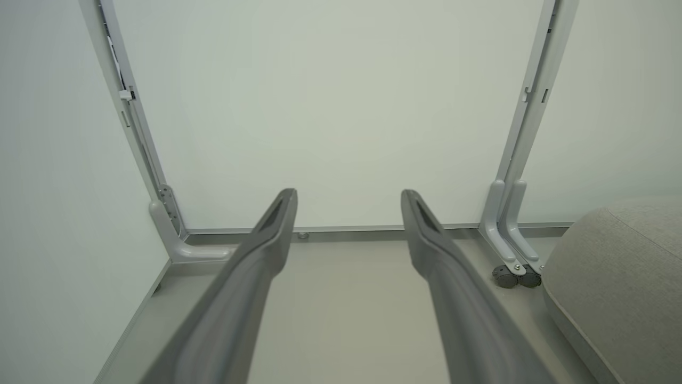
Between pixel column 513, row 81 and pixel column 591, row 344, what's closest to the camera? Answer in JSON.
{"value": "pixel column 591, row 344"}
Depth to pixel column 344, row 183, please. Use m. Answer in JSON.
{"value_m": 0.749}
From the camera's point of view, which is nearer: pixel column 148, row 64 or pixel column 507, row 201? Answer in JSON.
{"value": "pixel column 148, row 64"}
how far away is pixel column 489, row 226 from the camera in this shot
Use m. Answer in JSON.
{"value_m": 0.805}
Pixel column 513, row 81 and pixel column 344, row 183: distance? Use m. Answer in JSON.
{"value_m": 0.502}
